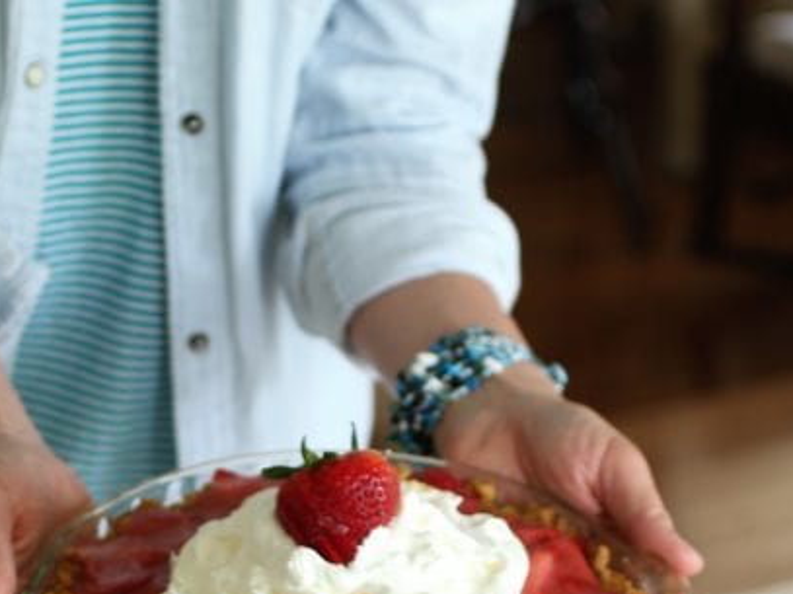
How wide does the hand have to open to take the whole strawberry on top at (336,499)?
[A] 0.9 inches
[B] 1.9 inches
[B]
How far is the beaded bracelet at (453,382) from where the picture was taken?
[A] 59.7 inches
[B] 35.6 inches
[A]
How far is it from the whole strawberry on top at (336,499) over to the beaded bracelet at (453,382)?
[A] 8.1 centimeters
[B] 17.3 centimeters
[B]
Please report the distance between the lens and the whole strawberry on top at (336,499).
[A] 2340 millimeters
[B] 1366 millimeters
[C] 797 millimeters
[B]
